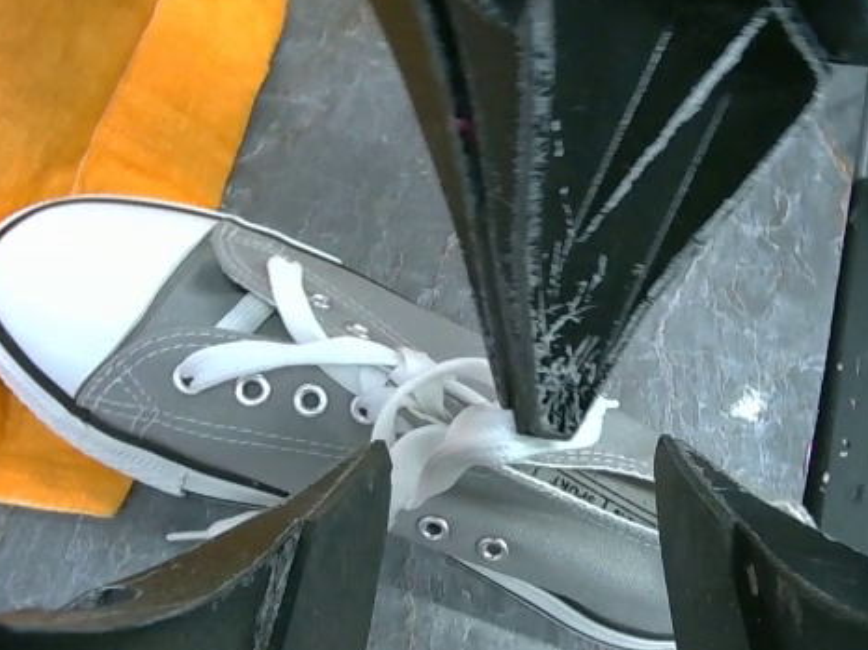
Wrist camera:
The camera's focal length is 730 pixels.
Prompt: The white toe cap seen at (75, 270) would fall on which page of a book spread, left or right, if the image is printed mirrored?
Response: right

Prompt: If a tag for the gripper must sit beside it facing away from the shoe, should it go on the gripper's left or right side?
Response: right

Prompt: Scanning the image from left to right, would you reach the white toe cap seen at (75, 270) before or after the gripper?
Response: before

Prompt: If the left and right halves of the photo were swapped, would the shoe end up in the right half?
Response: yes

